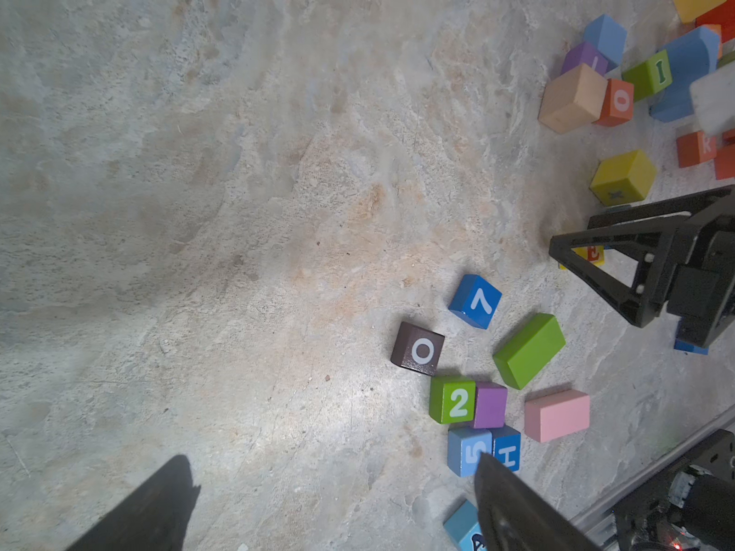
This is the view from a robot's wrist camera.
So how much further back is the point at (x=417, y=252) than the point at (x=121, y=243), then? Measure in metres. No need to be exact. Something like 0.08 m.
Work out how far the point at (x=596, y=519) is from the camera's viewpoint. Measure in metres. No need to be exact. The point at (x=596, y=519) sits about 0.33 m away.
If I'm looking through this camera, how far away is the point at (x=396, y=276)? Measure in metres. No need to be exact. Roughly 0.23 m.
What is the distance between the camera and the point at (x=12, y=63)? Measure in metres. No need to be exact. The depth is 0.13 m.
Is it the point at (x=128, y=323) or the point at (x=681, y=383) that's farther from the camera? The point at (x=681, y=383) lies farther out.
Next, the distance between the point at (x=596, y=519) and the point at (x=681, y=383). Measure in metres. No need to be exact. About 0.18 m.
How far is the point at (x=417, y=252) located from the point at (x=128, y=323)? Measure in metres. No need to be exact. I get 0.19 m.
